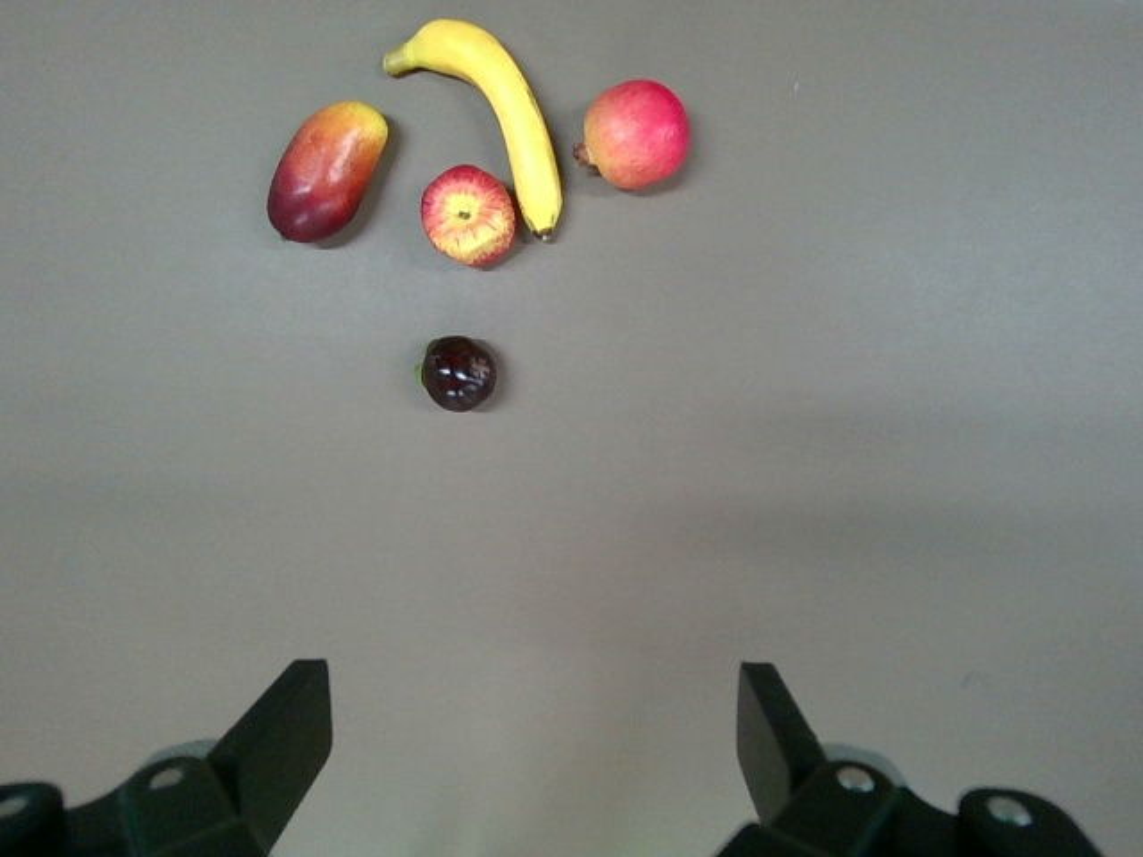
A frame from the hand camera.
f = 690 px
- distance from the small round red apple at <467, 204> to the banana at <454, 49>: 12.5 cm
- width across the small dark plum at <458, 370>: 5.9 cm
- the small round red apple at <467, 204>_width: 7.2 cm
